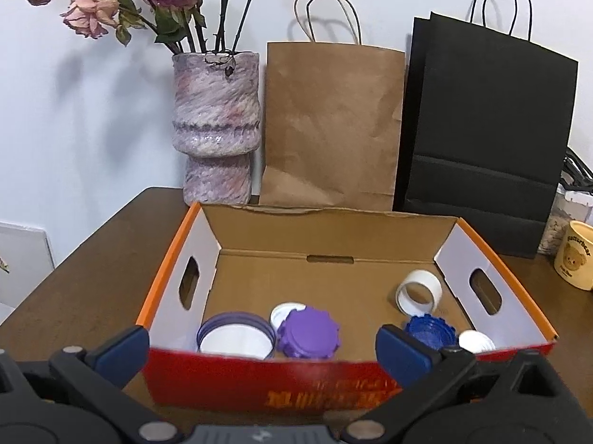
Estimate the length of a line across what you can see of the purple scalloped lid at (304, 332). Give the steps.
Actual size: about 5.2 cm
Edges: (276, 332), (339, 332)
Size in the image = 339 - 276 = 63 px
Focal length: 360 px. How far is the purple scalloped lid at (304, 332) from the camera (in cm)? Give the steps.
Distance = focal length * actual size / size in the image = 360 * 5.2 / 63 = 29.7 cm
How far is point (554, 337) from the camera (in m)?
0.213
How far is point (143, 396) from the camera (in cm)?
25.2
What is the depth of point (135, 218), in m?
0.521
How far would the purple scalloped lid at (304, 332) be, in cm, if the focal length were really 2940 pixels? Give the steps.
Distance = focal length * actual size / size in the image = 2940 * 5.2 / 63 = 242.7 cm
